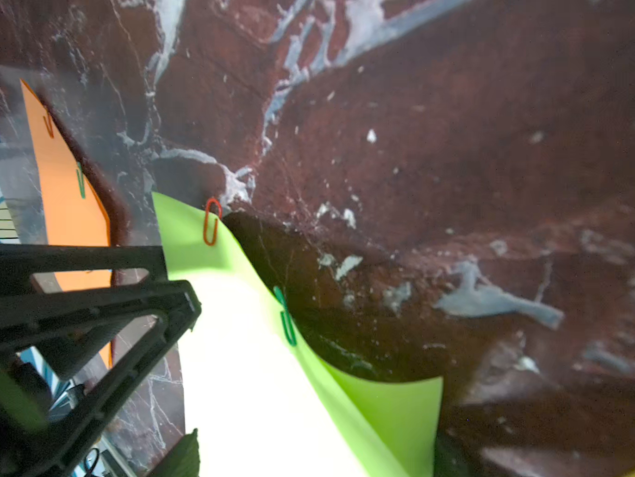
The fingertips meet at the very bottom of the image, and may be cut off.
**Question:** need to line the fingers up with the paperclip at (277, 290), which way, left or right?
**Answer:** Left.

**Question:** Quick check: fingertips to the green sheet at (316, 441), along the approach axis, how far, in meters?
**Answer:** 0.022m.

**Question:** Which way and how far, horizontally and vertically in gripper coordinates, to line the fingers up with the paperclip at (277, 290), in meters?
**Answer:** 0.014m left; 0.028m up.

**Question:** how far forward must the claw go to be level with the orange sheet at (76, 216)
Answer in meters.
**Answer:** 0.181m.

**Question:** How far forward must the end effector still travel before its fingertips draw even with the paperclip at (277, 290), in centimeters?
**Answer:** 4.3cm.

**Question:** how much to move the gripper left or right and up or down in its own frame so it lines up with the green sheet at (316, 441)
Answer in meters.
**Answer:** 0.002m right; 0.026m down.

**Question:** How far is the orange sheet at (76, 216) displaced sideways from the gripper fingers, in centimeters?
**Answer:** 19.2cm left.

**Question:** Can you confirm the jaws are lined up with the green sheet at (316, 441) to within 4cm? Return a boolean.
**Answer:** True

